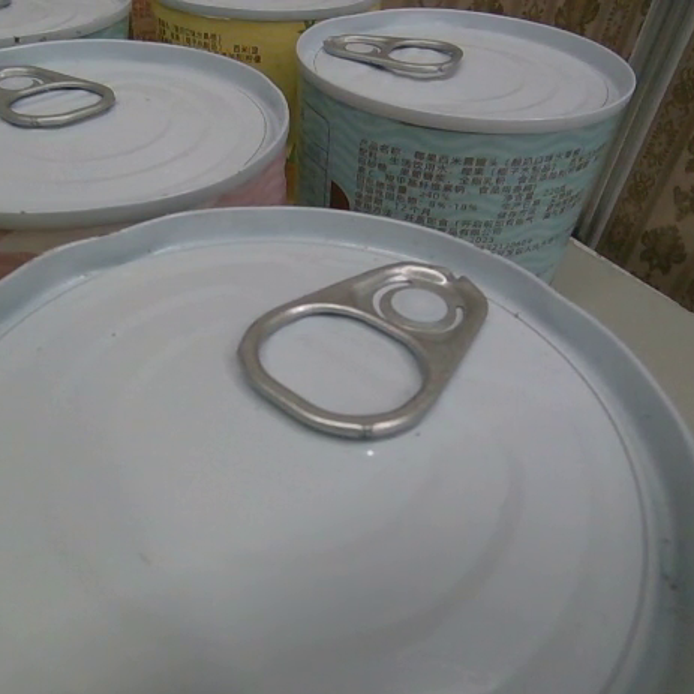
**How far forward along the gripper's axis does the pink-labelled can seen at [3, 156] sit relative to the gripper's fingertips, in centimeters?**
Looks like 3 cm.

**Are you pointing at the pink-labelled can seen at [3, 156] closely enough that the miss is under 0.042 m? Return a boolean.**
false

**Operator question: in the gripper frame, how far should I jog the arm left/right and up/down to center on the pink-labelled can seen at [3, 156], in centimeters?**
Move the gripper 5 cm to the left and 6 cm up.

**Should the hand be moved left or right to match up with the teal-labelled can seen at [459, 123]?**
Right, I think.

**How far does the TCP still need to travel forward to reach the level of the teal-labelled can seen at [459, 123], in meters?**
About 0.05 m along the axis.

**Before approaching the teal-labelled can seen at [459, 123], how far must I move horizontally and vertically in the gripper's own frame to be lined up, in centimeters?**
The in-plane displacement from the gripper axis to the teal-labelled can seen at [459, 123] amounts to 3 cm to the right and 6 cm up.

